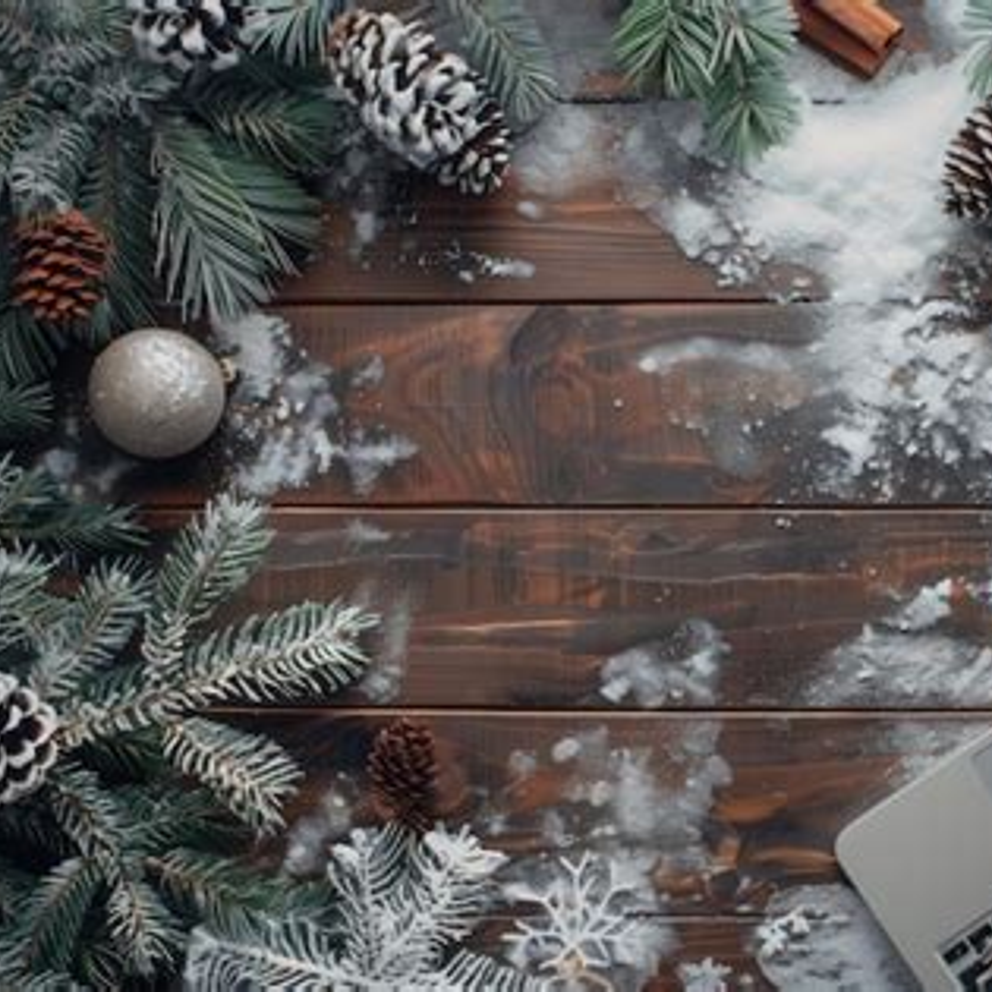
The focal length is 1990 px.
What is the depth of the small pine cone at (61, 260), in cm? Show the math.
Edges: (66, 209), (66, 327)
Real size: about 6.9 cm
Apparent size = 327 - 209 = 118 px
Depth = focal length * real size / apparent size = 1990 * 6.9 / 118 = 116.4 cm
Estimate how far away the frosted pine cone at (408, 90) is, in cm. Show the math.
Edges: (330, 25), (507, 170)
Real size: about 13.5 cm
Apparent size = sqrt((507 - 330)^2 + (170 - 25)^2) = 229 px
Depth = focal length * real size / apparent size = 1990 * 13.5 / 229 = 117.3 cm
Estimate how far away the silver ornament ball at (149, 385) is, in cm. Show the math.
Edges: (87, 393), (227, 393)
Real size: about 8.3 cm
Apparent size = 227 - 87 = 140 px
Depth = focal length * real size / apparent size = 1990 * 8.3 / 140 = 118.0 cm
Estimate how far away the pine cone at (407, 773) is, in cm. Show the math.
Edges: (408, 718), (408, 826)
Real size: about 6.5 cm
Apparent size = 826 - 718 = 108 px
Depth = focal length * real size / apparent size = 1990 * 6.5 / 108 = 119.8 cm
